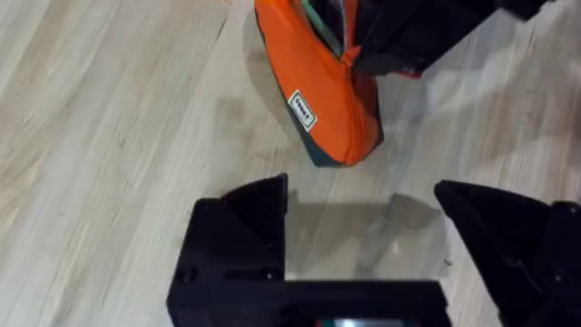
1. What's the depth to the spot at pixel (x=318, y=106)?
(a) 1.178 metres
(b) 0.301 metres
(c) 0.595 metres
b
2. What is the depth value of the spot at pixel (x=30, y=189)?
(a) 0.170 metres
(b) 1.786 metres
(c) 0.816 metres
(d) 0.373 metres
d
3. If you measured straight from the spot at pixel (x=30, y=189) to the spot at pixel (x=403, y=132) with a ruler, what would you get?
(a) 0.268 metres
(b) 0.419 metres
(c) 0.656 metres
b
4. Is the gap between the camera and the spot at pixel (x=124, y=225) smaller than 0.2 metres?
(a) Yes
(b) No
b
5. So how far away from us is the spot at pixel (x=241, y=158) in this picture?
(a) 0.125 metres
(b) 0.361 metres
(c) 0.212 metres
b
